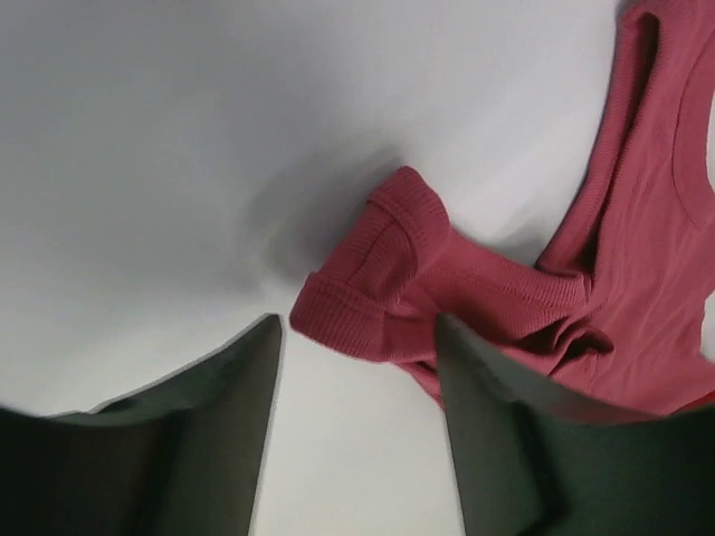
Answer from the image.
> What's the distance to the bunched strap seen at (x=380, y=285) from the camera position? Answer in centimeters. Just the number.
13.9
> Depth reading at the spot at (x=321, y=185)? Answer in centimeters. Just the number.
14.5
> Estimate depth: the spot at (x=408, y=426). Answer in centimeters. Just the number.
24.4
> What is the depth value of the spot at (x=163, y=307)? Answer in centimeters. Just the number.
13.9
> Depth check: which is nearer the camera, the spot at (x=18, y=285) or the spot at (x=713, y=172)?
spot at (x=18, y=285)
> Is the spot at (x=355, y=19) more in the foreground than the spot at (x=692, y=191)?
yes
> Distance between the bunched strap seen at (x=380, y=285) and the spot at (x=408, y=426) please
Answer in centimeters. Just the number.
13.6
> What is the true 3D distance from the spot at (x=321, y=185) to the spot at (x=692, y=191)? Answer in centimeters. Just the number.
22.5
